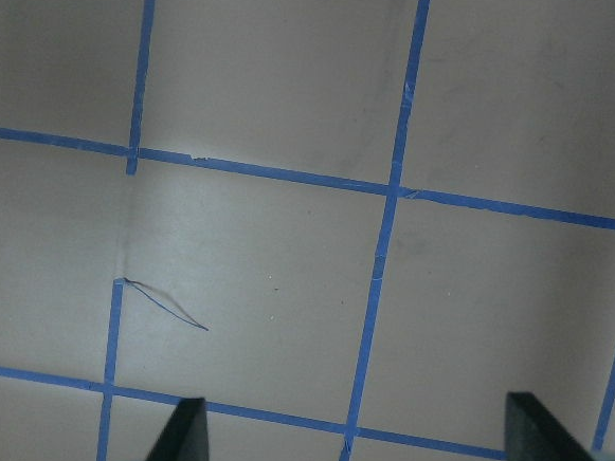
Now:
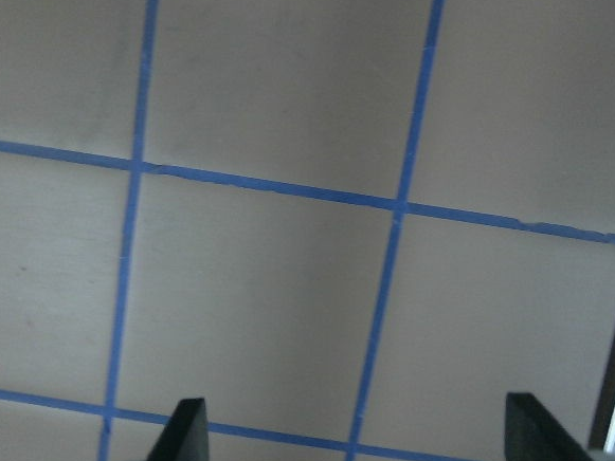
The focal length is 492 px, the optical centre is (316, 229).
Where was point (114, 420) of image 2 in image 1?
[355, 439]
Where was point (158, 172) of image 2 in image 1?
[413, 197]
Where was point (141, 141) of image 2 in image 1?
[399, 167]
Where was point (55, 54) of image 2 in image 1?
[322, 85]
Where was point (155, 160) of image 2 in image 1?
[411, 185]
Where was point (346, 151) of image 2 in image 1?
[601, 176]
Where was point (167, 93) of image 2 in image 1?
[428, 121]
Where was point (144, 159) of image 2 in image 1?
[400, 184]
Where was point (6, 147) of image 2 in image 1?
[268, 173]
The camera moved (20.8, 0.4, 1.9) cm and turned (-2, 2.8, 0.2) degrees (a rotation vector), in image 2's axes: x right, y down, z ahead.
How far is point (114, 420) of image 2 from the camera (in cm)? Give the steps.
In image 1: (355, 439)
Lens distortion: small
With the camera's turn undone = (355, 439) rotated by (2, -2.8, -0.2) degrees = (331, 418)
Shift in x = 331 − 114 = 217 px
Pixels from centre = 331 − 316 = 15 px
Depth = (focal length × move right − pixels from centre × move ahead) ÷ shift = (492 × 20.8 − 15 × 1.9) ÷ 217 = (10233.6 − 28.5) ÷ 217 = 10205.1 ÷ 217 = 47.0 cm
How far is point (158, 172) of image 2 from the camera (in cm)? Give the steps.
In image 1: (413, 197)
Lens distortion: small
With the camera's turn undone = (413, 197) rotated by (2, -2.8, -0.2) degrees = (388, 180)
Shift in x = 388 − 158 = 230 px
Pixels from centre = 388 − 316 = 72 px
Depth = (focal length × move right − pixels from centre × move ahead) ÷ shift = (492 × 20.8 − 72 × 1.9) ÷ 230 = (10233.6 − 136.8) ÷ 230 = 10096.8 ÷ 230 = 43.9 cm
